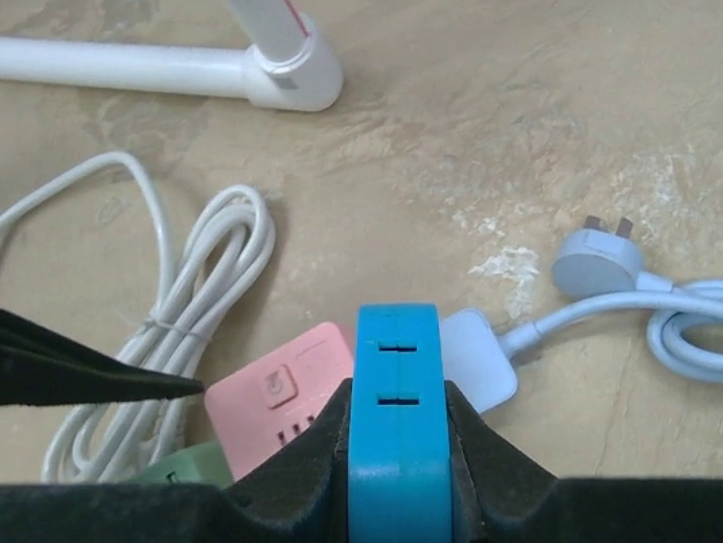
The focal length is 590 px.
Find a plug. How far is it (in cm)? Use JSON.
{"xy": [599, 266], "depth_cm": 24.3}
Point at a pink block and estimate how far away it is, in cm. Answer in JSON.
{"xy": [264, 402], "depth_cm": 20.6}
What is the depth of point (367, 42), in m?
0.328
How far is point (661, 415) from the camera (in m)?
0.257
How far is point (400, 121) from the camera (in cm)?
31.4
